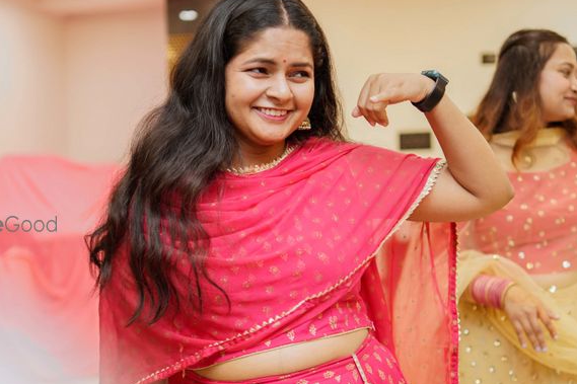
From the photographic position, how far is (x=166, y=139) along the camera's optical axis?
5.54ft

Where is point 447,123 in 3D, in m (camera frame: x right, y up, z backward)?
(0.26, 0.11, -1.63)

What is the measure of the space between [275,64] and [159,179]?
0.27 m

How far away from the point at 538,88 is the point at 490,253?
1.56 ft

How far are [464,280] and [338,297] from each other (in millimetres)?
1005

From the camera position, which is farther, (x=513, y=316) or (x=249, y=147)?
(x=513, y=316)

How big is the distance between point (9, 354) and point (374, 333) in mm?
4809

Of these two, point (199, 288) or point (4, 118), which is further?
point (4, 118)

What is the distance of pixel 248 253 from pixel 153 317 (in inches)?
7.2

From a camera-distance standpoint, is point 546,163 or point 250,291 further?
point 546,163

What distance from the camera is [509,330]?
2.55 m

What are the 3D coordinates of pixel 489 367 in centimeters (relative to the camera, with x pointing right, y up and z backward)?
(53, -47, -260)

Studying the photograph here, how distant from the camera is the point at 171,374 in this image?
1.60 metres

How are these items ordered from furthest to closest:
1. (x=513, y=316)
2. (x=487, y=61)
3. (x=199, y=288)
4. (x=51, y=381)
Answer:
(x=487, y=61)
(x=51, y=381)
(x=513, y=316)
(x=199, y=288)

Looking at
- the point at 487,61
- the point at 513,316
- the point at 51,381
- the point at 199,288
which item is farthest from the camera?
the point at 487,61

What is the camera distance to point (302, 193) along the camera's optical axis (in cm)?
164

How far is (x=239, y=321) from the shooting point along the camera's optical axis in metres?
1.56

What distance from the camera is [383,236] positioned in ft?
5.35

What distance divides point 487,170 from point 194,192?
0.48 metres

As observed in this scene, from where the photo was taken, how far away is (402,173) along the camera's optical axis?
5.51 feet

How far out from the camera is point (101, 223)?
5.68 feet

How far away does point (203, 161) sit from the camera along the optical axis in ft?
5.42

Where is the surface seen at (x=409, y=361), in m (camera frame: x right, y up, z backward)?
(0.24, -0.34, -1.95)
